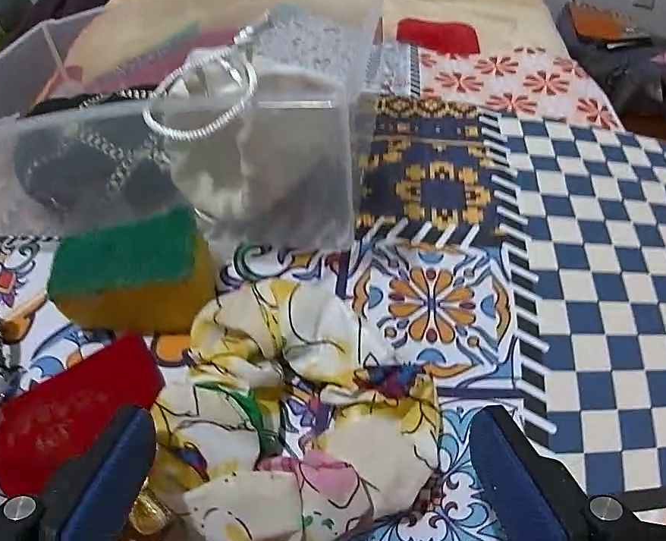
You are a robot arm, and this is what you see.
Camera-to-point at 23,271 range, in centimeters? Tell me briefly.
Maybe 20.7 cm.
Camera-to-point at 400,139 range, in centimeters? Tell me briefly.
Maybe 23.4 cm.
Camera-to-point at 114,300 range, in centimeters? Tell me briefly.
Maybe 15.8 cm.
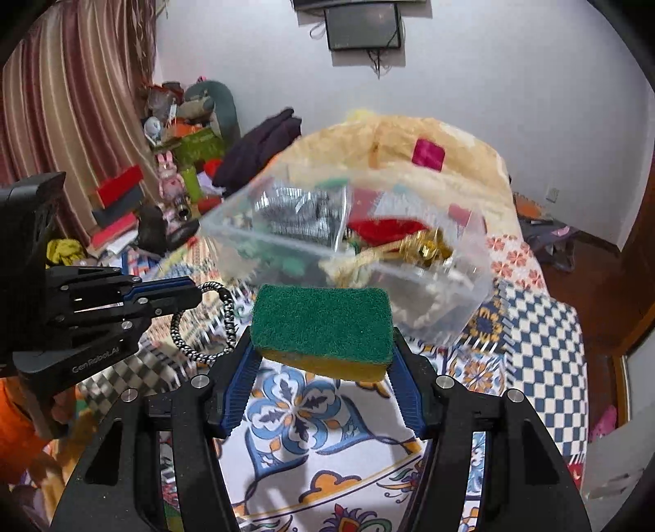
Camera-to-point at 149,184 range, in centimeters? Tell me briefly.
Maybe 146.2 cm.
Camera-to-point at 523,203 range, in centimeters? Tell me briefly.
Maybe 101.7 cm.
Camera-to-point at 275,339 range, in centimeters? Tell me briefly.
Maybe 10.0 cm.
